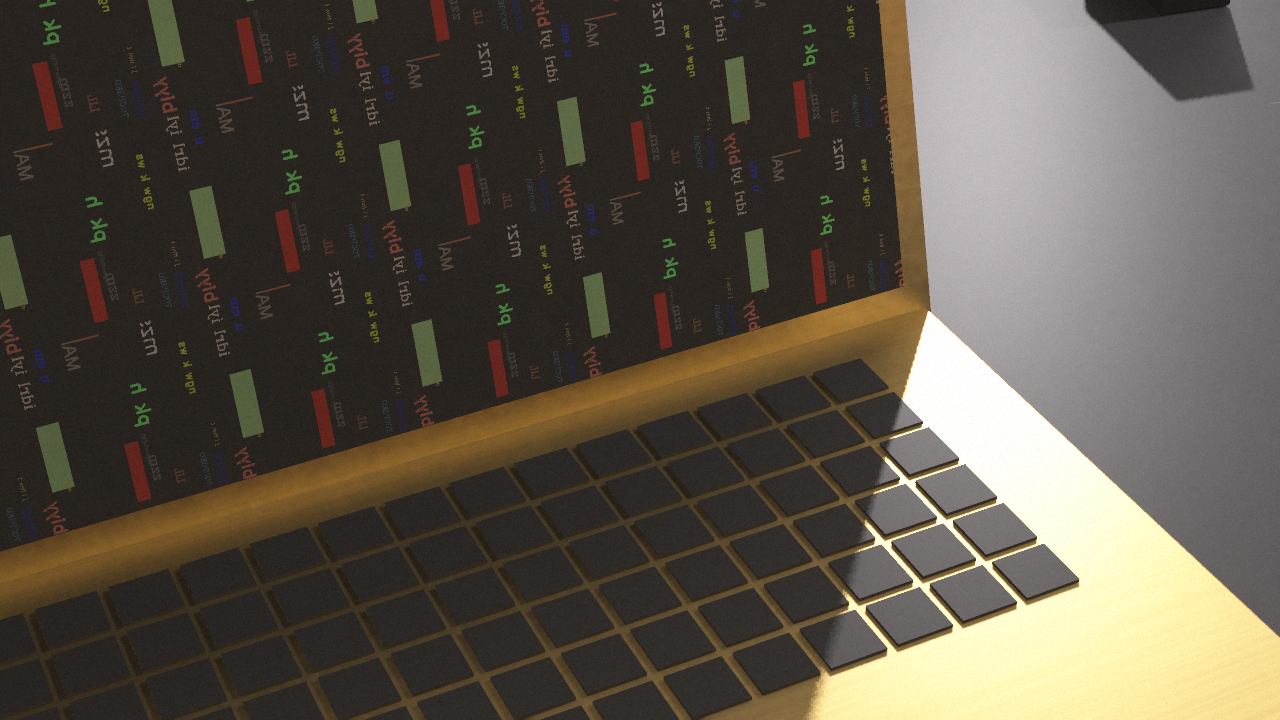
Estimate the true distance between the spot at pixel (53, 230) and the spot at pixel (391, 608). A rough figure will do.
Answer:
Approx. 13 centimeters
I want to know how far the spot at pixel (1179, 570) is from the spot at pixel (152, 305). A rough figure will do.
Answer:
Approx. 27 centimeters
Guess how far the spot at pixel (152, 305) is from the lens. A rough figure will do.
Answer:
Approx. 55 centimeters
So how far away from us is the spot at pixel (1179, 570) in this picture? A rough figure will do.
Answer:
Approx. 55 centimeters
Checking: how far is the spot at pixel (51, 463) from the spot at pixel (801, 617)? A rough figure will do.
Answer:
Approx. 20 centimeters
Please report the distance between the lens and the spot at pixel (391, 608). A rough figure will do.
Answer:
Approx. 54 centimeters
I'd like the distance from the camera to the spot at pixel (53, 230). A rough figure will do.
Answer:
Approx. 54 centimeters
